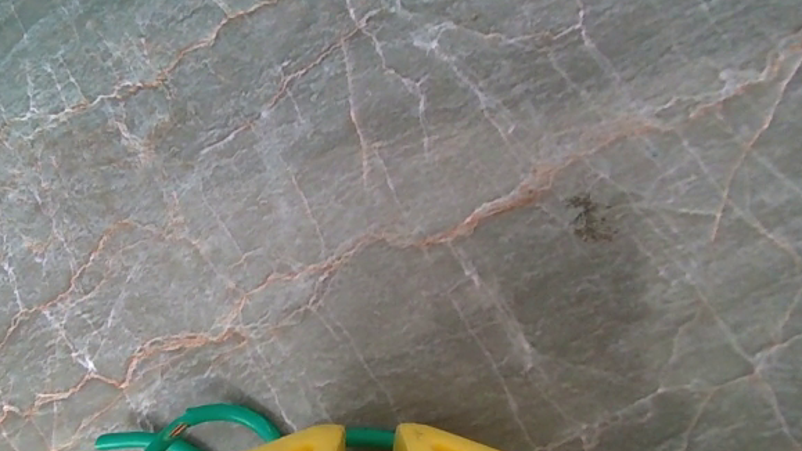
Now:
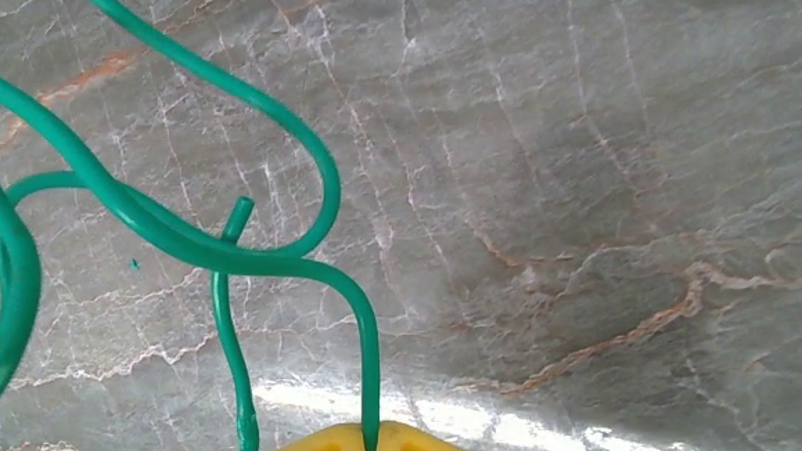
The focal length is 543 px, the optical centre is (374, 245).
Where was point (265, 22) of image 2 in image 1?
out of view
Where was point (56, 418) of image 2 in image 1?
out of view
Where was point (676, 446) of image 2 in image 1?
out of view
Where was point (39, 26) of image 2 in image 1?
out of view
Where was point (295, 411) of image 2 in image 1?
out of view
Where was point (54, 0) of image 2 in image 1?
out of view
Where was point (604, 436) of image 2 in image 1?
out of view
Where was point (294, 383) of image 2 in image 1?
out of view
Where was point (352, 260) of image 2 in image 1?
out of view
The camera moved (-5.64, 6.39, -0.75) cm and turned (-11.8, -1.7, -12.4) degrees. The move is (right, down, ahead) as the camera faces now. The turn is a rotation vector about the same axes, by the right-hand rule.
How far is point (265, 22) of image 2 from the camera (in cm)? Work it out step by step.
Match in image 1: out of view, so can't triangulate
Depth by eye ≈ 13.6 cm
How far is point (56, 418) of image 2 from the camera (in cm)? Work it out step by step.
Match in image 1: out of view, so can't triangulate
Depth by eye ≈ 17.8 cm
